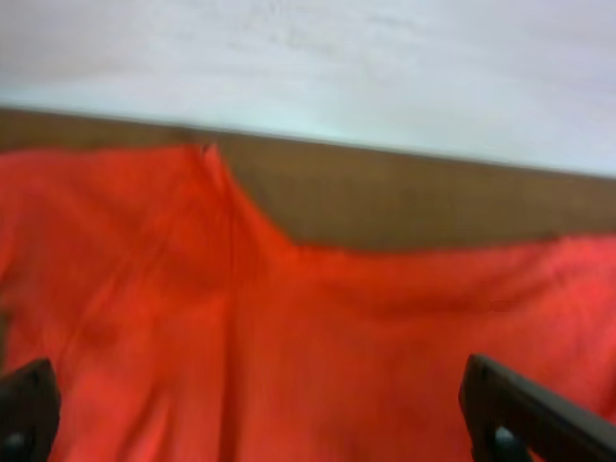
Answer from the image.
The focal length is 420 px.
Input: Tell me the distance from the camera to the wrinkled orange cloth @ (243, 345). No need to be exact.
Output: 31 centimeters.
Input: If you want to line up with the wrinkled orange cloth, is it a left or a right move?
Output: Left.
